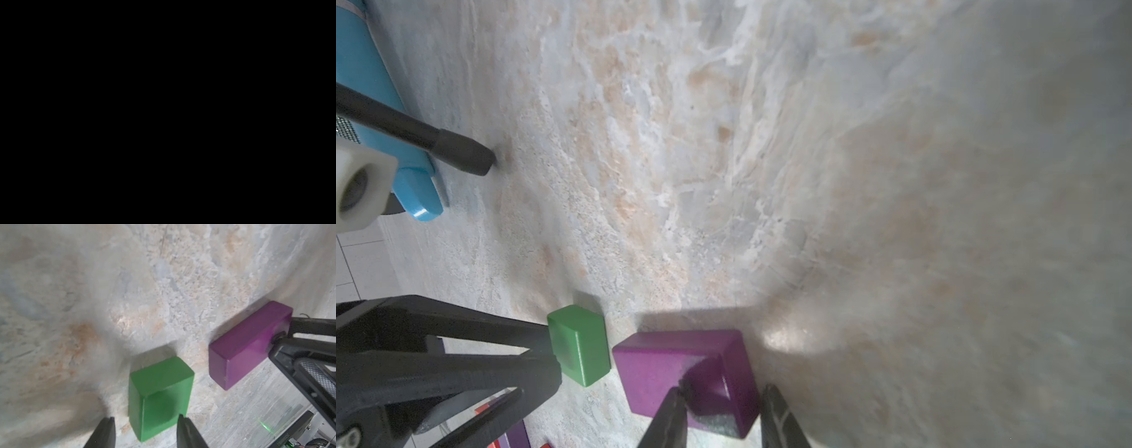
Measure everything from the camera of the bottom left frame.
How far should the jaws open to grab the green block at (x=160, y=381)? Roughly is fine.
About 0.03 m
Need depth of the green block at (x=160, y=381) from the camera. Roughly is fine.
About 0.09 m
